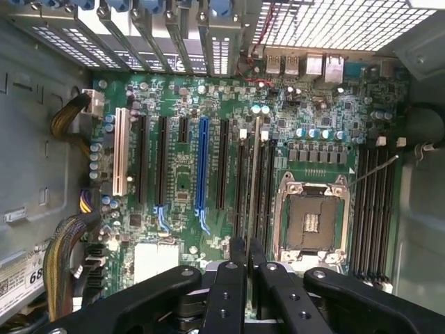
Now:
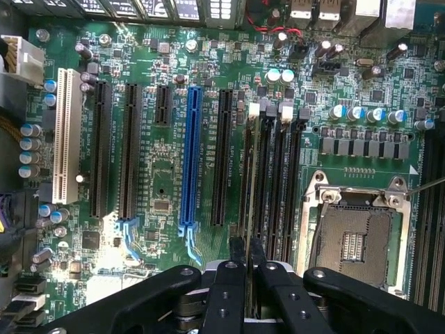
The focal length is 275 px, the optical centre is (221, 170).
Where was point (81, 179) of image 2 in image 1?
[130, 179]
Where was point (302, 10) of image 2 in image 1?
[273, 68]
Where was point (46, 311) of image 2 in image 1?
[106, 268]
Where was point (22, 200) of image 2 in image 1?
[93, 193]
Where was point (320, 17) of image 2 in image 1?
[286, 72]
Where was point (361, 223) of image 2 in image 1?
[316, 207]
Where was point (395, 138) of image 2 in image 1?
[339, 149]
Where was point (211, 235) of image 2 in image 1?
[216, 216]
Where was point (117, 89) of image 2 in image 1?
[152, 119]
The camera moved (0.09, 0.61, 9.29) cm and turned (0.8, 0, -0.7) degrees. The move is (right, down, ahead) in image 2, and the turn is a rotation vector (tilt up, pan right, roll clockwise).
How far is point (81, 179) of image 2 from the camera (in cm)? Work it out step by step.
In image 1: (130, 179)
Lens distortion: small
Corrected for the turn = (130, 179) rotated by (-0.8, 0, 0.7) degrees = (130, 182)
Parallax in x = 130 - 81 = 49 px
Pixels from centre = 130 - 221 = -91 px
Depth = (focal length × move right - pixels from centre × move ahead) / parallax = (275 × 0.09 - (-91) × 9.29) / 49 = (24.75 - (-845.39)) / 49 = 870.14 / 49 = 17.8 cm
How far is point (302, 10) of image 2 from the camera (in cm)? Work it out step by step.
In image 1: (273, 68)
Lens distortion: small
Corrected for the turn = (273, 68) rotated by (-0.8, 0, 0.7) degrees = (274, 73)
Parallax in y = 73 - 10 = 63 px
Pixels from centre = 73 - 170 = -97 px
Depth = (focal length × move down - pixels from centre × move ahead) / parallax = (275 × 0.61 - (-97) × 9.29) / 63 = (167.75 - (-901.13)) / 63 = 1068.88 / 63 = 17.0 cm
